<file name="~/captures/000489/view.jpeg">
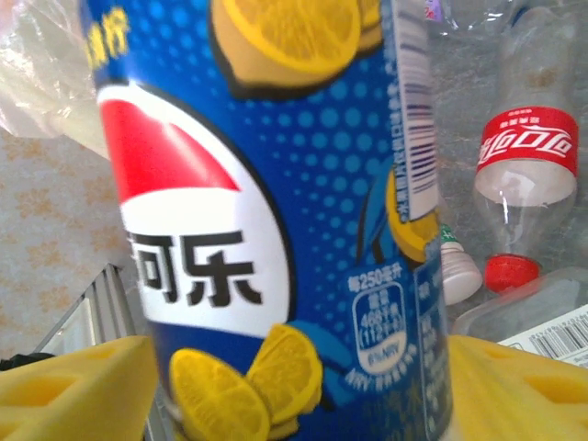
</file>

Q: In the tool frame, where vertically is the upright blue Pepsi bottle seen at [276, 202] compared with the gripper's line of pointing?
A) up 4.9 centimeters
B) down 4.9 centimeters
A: A
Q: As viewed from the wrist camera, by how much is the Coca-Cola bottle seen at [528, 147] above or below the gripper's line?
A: Up 1.1 centimeters
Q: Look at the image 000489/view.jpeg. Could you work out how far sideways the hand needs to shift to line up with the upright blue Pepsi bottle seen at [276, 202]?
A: Left 0.4 centimeters
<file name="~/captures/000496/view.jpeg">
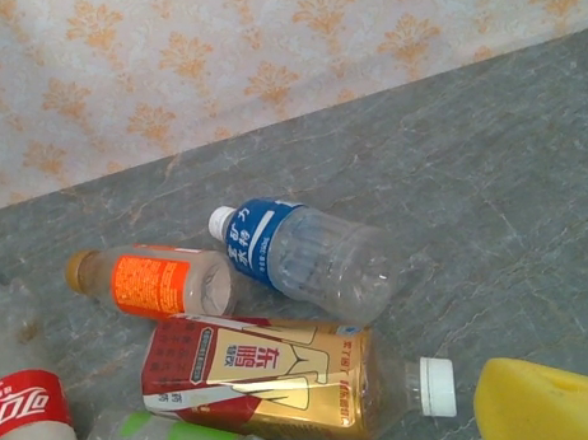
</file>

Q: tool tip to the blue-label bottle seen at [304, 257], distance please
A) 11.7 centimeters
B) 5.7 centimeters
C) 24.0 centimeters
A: C
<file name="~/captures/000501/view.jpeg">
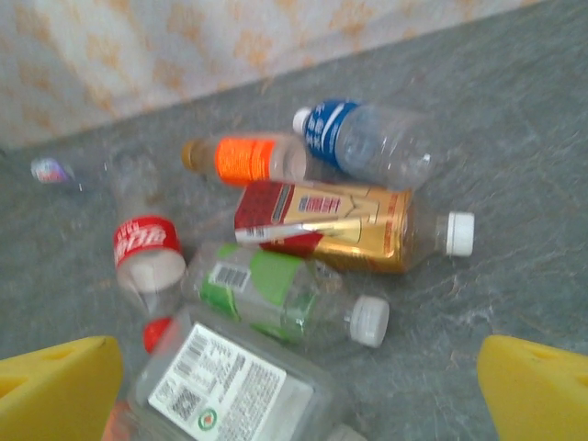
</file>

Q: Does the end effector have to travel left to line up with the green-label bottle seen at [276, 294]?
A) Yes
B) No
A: A
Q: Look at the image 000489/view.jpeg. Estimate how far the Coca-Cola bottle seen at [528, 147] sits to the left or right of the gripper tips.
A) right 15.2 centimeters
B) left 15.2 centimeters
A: A
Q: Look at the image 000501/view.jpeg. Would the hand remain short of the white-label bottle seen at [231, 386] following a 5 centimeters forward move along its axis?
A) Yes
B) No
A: A
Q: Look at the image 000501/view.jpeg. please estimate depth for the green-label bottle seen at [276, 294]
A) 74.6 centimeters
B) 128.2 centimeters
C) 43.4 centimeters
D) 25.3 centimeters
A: D
